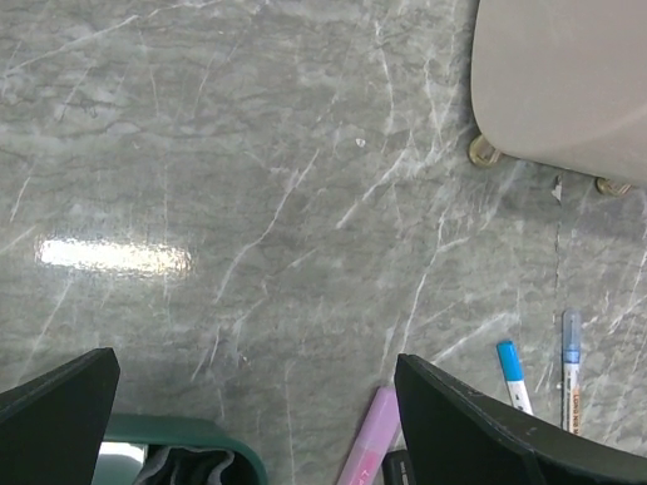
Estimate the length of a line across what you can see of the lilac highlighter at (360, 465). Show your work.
Physical size ≈ 2.3 cm
Endpoints: (346, 459), (376, 472)
Size in the image = √((376 − 346)² + (472 − 459)²) = 33 px
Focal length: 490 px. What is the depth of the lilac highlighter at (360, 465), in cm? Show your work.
Distance = focal length × physical size / size in the image = 490 × 2.3 / 33 = 34.2 cm
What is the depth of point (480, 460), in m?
0.089
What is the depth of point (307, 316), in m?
0.353
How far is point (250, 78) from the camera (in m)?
0.343
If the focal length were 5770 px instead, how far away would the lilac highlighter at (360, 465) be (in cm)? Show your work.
Distance = focal length × physical size / size in the image = 5770 × 2.3 / 33 = 402.2 cm
